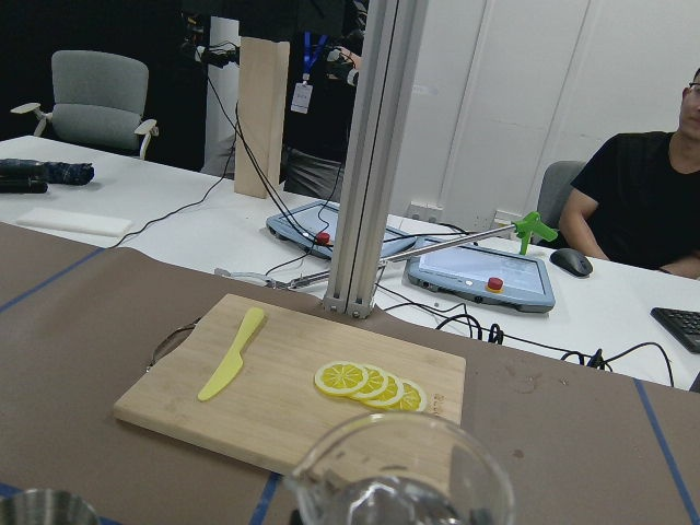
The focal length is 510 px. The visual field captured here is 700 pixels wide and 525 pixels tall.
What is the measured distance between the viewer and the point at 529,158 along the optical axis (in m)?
2.436

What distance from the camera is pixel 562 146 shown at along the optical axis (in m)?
2.379

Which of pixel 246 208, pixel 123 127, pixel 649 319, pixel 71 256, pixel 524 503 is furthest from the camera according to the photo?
pixel 123 127

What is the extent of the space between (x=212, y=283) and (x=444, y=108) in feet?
6.427

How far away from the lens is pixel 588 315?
3.407 feet

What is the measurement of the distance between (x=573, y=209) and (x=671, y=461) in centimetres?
123.1

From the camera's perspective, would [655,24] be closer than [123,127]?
Yes

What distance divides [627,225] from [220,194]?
49.21 inches

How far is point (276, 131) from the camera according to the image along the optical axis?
1.332 metres

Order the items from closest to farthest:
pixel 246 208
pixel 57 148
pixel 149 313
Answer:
pixel 149 313
pixel 246 208
pixel 57 148

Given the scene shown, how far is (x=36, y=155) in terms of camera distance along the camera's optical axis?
55.32 inches

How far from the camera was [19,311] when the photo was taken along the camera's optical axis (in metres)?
0.622

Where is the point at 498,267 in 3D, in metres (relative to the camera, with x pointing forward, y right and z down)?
(1.109, 0.322, 0.015)

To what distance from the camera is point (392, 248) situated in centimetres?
111.4

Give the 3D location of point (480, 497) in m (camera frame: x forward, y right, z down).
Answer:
(0.270, 0.069, 0.126)

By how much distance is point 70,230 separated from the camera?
104.8 cm

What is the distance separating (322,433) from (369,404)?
0.206 feet

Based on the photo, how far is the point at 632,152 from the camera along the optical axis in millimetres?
1572

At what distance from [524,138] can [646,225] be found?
95.9 cm

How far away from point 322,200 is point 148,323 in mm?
744

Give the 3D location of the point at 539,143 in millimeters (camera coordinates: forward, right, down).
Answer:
(2398, 893, -555)

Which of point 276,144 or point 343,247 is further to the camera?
point 276,144

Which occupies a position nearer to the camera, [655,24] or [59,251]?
[59,251]
